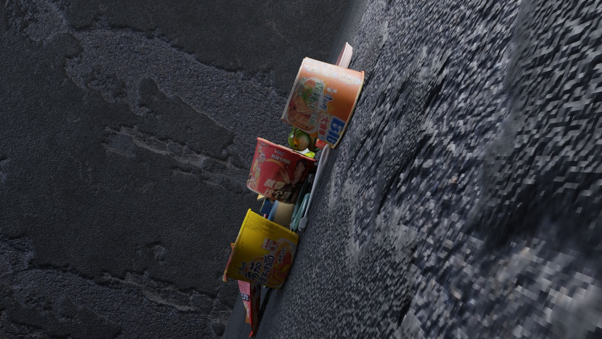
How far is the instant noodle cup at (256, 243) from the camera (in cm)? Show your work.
Edges: (253, 211), (224, 281)
True size: about 14.4 cm
Apparent size = sqrt((253 - 224)^2 + (281 - 211)^2) = 76 px
Focal length: about 430 px
Depth = focal length * true size / apparent size = 430 * 14.4 / 76 = 81.5 cm
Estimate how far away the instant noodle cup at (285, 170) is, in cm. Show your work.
Edges: (256, 146), (313, 168)
True size: about 13.2 cm
Apparent size = sqrt((313 - 256)^2 + (168 - 146)^2) = 61 px
Depth = focal length * true size / apparent size = 430 * 13.2 / 61 = 93.0 cm
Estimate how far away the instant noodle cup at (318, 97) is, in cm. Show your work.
Edges: (335, 65), (309, 134)
True size: about 13.5 cm
Apparent size = sqrt((335 - 309)^2 + (134 - 65)^2) = 74 px
Depth = focal length * true size / apparent size = 430 * 13.5 / 74 = 78.4 cm
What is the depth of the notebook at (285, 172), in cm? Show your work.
Edges: (255, 150), (312, 169)
True size: about 16.8 cm
Apparent size = sqrt((312 - 255)^2 + (169 - 150)^2) = 60 px
Depth = focal length * true size / apparent size = 430 * 16.8 / 60 = 120.4 cm
